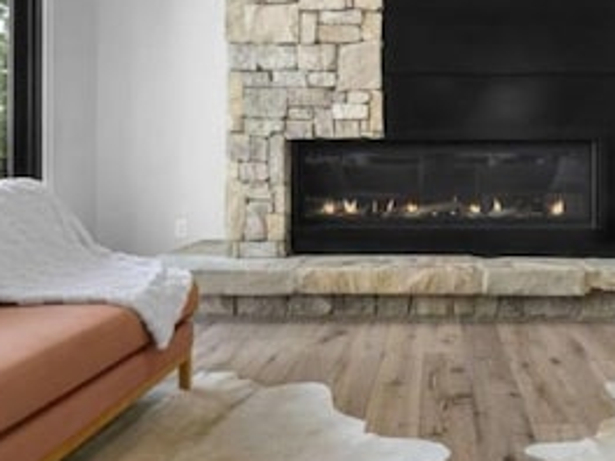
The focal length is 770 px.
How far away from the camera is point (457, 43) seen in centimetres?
395

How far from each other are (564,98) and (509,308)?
44.8 inches

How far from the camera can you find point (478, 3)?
3.90 metres

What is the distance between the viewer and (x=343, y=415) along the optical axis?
251 cm

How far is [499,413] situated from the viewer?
2456mm

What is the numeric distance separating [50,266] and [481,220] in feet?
7.38

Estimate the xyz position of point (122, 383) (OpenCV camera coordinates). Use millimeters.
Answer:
(-494, 412, 2306)

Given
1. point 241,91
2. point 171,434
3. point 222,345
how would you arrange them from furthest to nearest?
point 241,91, point 222,345, point 171,434

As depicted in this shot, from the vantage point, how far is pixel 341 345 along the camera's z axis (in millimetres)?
3421

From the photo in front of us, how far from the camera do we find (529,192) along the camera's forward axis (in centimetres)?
408

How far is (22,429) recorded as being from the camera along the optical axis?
1.82m

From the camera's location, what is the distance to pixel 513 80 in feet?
12.8

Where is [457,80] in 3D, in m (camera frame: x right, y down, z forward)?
(0.80, -0.80, 3.97)

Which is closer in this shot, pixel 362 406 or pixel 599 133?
pixel 362 406

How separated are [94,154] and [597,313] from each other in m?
3.09

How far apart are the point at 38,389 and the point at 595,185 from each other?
303cm

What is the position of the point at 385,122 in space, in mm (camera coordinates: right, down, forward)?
(425, -582, 4073)

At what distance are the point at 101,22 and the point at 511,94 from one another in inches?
99.8

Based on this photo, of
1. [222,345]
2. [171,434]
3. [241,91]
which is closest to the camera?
[171,434]

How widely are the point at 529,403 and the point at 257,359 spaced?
1.19 metres

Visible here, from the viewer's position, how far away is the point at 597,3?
3.78m

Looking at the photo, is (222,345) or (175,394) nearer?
(175,394)

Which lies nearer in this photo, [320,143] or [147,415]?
[147,415]
